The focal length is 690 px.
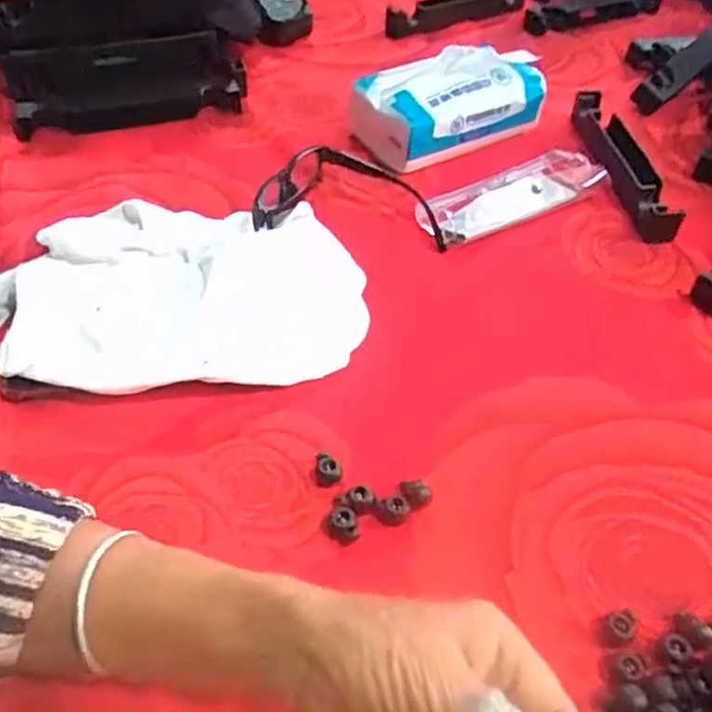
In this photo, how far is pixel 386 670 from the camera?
0.244 m

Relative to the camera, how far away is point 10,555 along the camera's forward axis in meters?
0.280

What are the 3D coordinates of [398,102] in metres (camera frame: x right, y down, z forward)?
(0.035, -0.211, 0.569)

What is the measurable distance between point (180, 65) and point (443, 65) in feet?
0.860

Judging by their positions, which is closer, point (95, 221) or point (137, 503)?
point (137, 503)

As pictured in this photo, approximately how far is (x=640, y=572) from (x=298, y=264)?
10.79 inches

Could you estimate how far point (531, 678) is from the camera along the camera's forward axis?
0.852 feet

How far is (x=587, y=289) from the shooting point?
1.619 feet

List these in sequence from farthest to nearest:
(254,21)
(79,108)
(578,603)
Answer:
1. (254,21)
2. (79,108)
3. (578,603)

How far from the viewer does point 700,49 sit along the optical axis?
2.231 ft

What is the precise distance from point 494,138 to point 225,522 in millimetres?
420

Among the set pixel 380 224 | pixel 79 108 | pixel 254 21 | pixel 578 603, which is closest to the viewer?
pixel 578 603

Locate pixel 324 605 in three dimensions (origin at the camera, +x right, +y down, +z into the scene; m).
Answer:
(-0.012, 0.096, 0.265)

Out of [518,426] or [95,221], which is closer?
[518,426]

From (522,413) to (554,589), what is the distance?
0.358 ft

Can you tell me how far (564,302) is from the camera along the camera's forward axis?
48.4cm

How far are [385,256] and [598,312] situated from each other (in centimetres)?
15.8

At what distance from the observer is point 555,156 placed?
571 mm

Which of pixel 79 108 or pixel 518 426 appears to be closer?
pixel 518 426

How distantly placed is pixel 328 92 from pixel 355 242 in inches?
7.92

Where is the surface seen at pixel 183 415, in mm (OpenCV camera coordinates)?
(-102, 35, 407)

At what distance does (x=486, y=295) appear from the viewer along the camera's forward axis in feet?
1.588

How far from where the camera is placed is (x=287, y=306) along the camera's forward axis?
1.476 ft
